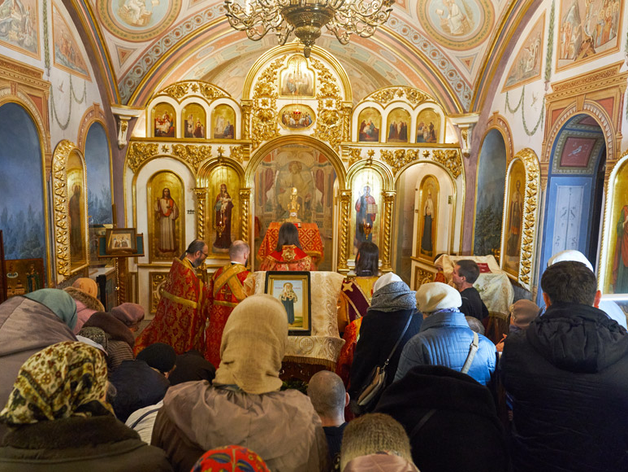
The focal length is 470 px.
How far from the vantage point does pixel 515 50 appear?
290 inches

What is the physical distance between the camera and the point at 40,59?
5.97 m

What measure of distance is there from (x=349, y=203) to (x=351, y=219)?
0.32 metres

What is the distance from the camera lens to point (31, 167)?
237 inches

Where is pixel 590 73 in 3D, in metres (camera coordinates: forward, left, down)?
(5.57, -3.25, -1.91)

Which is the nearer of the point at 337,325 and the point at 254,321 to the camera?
the point at 254,321

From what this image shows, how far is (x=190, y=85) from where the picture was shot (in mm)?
8756

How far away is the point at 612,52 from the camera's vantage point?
17.1ft

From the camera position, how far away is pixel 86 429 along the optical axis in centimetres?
140

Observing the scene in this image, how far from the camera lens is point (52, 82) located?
631 centimetres

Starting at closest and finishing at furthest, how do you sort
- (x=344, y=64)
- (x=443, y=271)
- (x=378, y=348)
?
(x=378, y=348), (x=443, y=271), (x=344, y=64)

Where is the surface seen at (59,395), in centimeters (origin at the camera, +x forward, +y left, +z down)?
(142, 78, 49)

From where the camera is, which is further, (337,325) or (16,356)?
(337,325)

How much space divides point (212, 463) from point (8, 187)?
5.99 meters

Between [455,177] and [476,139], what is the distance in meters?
0.79

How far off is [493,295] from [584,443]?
5.19 metres

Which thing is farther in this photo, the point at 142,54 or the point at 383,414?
the point at 142,54

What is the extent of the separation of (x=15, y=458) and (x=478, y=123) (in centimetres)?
863

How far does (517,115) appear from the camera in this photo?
7.25 m

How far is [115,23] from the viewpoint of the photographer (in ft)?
25.1

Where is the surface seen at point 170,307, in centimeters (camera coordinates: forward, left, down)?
(539, 168, 83)

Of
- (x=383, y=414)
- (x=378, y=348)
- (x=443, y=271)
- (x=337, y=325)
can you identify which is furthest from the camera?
(x=443, y=271)

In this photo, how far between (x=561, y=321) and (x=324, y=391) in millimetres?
1083
